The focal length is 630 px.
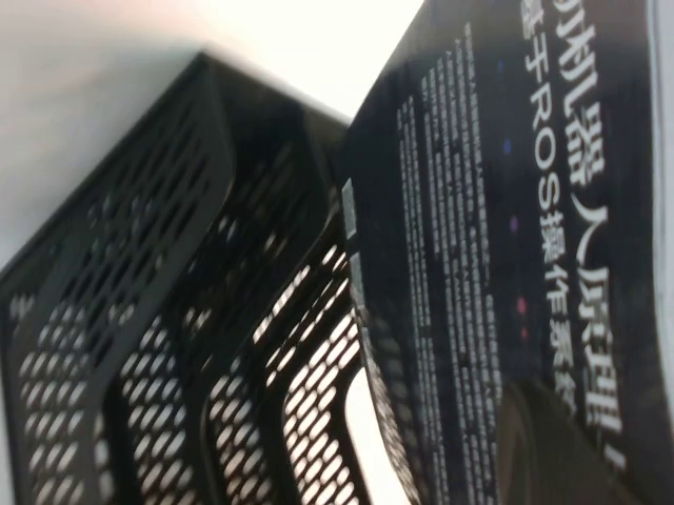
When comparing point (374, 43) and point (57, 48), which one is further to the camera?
point (374, 43)

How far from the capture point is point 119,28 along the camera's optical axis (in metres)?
0.361

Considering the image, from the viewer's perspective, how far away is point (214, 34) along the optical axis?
1.279 ft

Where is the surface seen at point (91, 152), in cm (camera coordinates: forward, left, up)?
(43.5, 16.4, 7.4)

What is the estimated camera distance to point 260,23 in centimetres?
40.0

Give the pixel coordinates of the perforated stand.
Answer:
[138,317]

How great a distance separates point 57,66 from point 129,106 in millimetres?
54

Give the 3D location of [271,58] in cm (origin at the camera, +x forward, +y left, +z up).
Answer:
(43.1, 4.2, 13.7)

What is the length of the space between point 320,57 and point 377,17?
4.7 centimetres

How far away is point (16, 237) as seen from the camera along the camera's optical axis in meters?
0.468

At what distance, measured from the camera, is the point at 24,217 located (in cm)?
46.3

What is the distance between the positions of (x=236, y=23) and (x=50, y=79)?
0.374 ft

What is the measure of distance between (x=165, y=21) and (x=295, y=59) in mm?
101

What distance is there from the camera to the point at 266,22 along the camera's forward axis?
0.401 metres

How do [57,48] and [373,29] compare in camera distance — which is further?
[373,29]

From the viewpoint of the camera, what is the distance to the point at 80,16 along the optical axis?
34.5 centimetres

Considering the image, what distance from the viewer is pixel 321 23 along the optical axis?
0.421m
